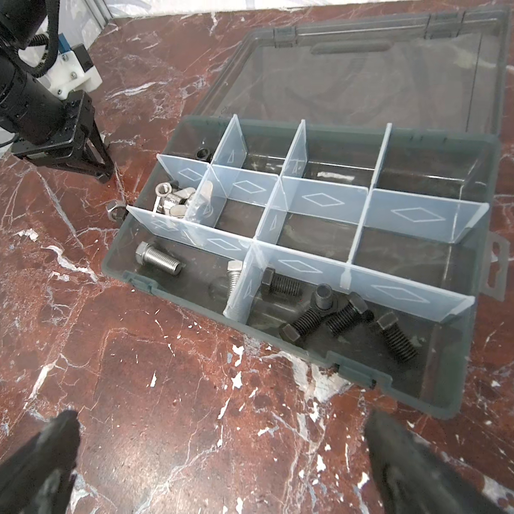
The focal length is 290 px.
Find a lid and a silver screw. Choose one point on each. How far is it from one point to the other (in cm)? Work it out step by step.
Lid: at (405, 70), depth ~ 32.7 cm
Silver screw: at (148, 255), depth ~ 31.5 cm
Difference in the image plane ~ 34.8 cm
Depth difference = 32.7 - 31.5 = 1.2 cm
Distance = sqrt(difference in the image plane**2 + depth difference**2) = sqrt(34.8**2 + 1.2**2) = 34.8 cm
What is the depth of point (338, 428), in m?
0.217
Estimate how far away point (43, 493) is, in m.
0.077
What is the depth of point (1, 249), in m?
0.438
